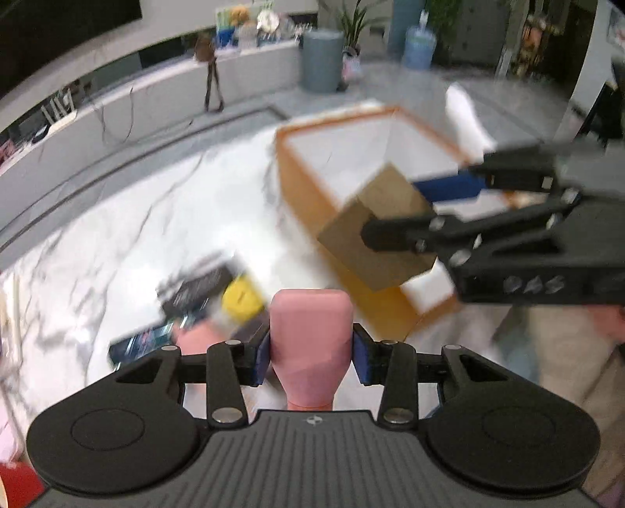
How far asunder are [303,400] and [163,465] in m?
0.100

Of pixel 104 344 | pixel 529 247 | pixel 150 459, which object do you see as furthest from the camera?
pixel 104 344

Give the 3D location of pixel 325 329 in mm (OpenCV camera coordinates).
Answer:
(5, 30, 127)

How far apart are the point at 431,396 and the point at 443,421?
25.9 centimetres

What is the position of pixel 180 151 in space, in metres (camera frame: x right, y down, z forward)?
(-0.644, -0.527, 1.233)

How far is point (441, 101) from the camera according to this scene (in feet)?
5.363

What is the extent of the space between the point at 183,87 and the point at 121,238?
1314 mm

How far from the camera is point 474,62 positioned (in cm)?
219.1

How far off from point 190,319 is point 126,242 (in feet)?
0.691

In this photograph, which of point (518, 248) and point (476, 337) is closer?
point (518, 248)

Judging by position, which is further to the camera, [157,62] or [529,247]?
[157,62]

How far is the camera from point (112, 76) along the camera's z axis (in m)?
1.137

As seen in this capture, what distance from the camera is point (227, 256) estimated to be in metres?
0.376

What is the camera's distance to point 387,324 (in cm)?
27.4

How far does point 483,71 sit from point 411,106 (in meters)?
1.933

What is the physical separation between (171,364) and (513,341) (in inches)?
14.52

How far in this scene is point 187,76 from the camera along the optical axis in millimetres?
1230

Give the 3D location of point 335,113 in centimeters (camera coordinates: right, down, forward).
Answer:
(4.9, -33.8, 60.8)

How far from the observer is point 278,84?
1584 mm

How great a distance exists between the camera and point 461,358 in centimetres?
8.5

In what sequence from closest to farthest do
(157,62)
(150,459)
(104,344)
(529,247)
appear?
(150,459), (529,247), (104,344), (157,62)

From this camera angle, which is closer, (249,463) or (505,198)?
(249,463)

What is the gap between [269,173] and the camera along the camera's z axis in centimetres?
47.7
